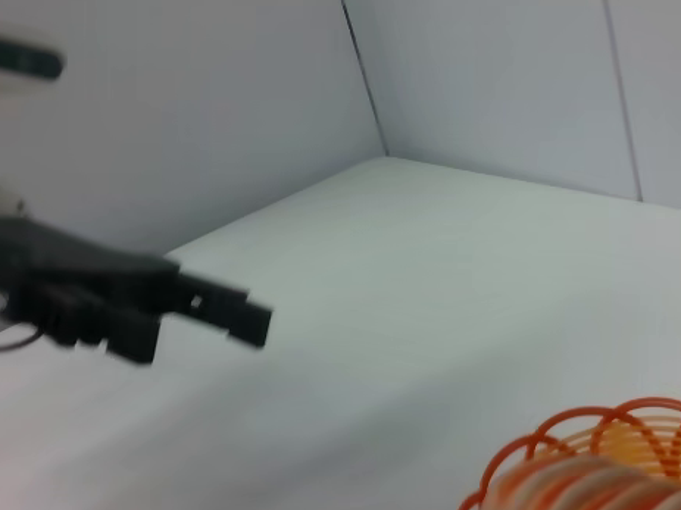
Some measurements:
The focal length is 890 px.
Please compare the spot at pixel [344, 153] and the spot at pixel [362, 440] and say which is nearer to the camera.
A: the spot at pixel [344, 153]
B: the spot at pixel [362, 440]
B: the spot at pixel [362, 440]

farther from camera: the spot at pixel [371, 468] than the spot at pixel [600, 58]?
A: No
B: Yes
A: No

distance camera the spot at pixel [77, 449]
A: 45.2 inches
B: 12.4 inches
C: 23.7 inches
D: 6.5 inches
C: 23.7 inches

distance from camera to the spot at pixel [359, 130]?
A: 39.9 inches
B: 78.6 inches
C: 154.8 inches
A: 39.9 inches

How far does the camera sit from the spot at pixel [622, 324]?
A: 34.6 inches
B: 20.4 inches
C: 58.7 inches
B: 20.4 inches

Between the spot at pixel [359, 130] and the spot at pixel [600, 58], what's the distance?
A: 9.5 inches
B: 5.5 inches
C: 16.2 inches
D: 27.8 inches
C: 16.2 inches

